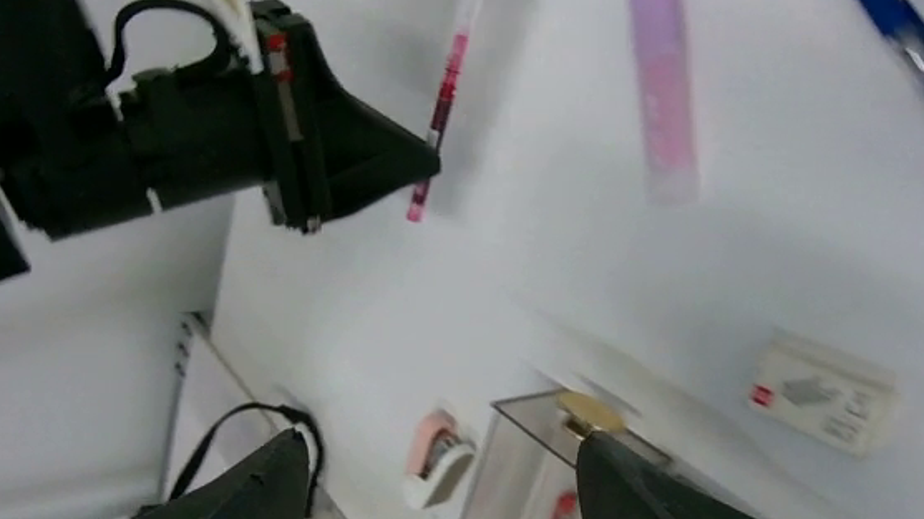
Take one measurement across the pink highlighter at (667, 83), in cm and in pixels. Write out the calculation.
Physical size ~ 2.5 cm
Opposite edges: (639, 86), (689, 81)
Apparent size = sqrt((689 - 639)**2 + (86 - 81)**2) = 50 px
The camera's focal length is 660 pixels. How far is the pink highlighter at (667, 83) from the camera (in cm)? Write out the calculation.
Depth = focal length * physical size / apparent size = 660 * 2.5 / 50 = 33.0 cm
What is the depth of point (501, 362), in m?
0.435
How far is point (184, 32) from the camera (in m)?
0.652
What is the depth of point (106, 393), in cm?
81.9
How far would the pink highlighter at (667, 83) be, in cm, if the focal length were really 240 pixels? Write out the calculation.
Depth = focal length * physical size / apparent size = 240 * 2.5 / 50 = 12.0 cm
